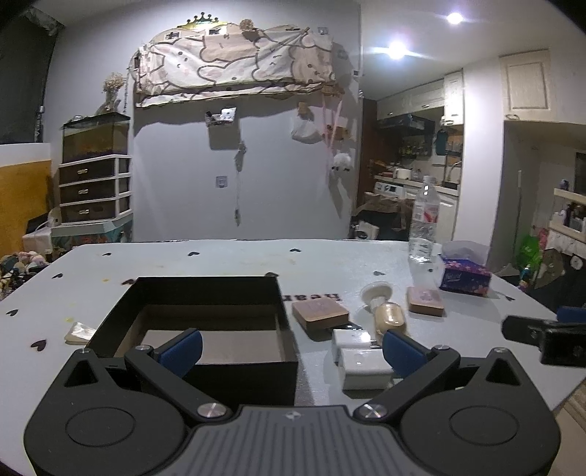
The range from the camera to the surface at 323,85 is 106.7 centimetres.
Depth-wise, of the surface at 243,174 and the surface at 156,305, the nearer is the surface at 156,305.
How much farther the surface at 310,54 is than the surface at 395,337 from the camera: 87.5 centimetres.
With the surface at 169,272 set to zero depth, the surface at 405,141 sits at 261.2 centimetres.
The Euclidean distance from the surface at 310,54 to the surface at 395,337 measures 135.7 centimetres.
